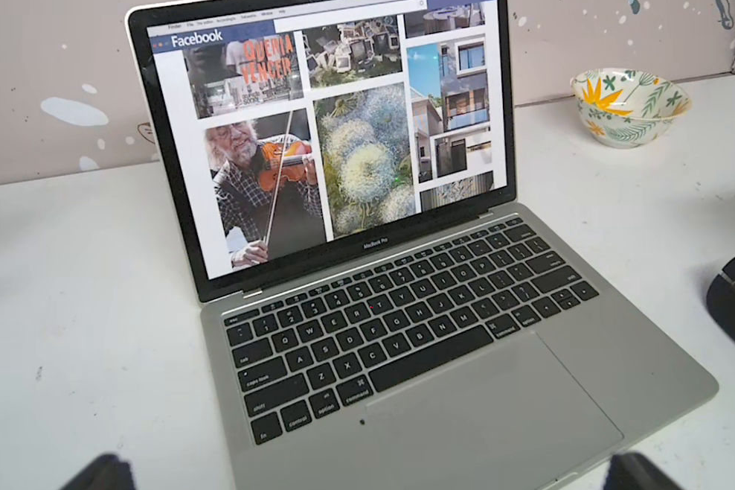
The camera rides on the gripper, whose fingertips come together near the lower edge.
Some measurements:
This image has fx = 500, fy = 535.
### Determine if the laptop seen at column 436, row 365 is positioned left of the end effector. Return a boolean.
false

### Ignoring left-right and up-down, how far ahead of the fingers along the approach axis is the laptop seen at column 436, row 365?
Approx. 198 millimetres.

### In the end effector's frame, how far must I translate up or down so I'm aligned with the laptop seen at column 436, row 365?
172 millimetres down.

